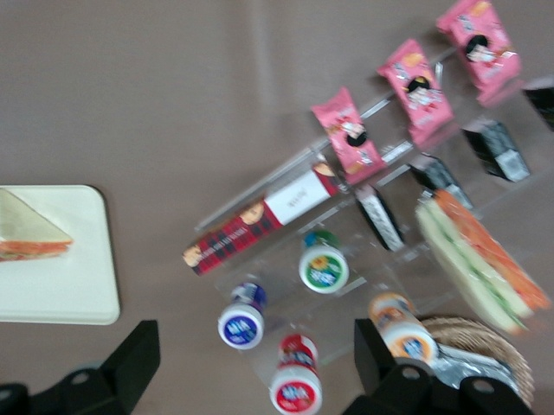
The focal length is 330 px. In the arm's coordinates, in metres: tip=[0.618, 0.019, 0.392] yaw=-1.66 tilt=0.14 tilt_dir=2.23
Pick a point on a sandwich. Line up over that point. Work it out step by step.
Sandwich: at (500, 293)
Where the gripper would land: (296, 199)
Error right in the picture ≈ 0.199 m
Error up in the picture ≈ -0.067 m
Picture right, in the arm's axes = (cos(yaw), sin(yaw)) = (cos(-1.66), sin(-1.66)) = (-0.089, -0.996)
Picture up, in the arm's axes = (-sin(yaw), cos(yaw)) = (0.996, -0.089)
Move = error right × picture right + error up × picture up = 0.199 × (-0.089, -0.996) + (-0.067) × (0.996, -0.089) = (-0.084, -0.192) m
Target = tip + move = (0.618, 0.019) + (-0.084, -0.192) = (0.534, -0.173) m
Length of the move = √((-0.084)² + (-0.192)²) = 0.210 m
Lined up to begin with (within 0.02 m)? 0.210 ≥ 0.02, so no
